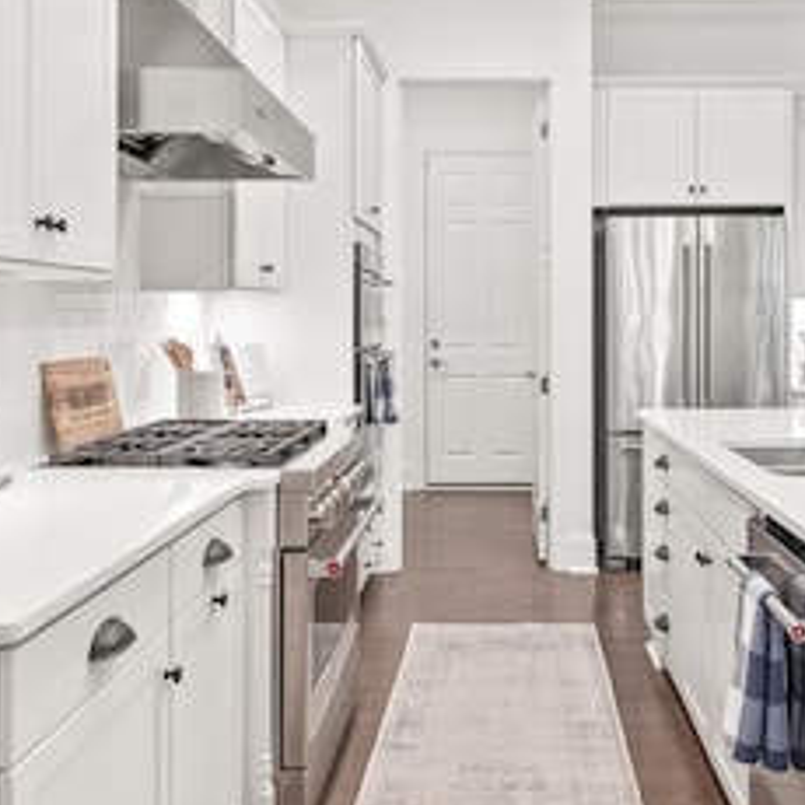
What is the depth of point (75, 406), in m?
3.004
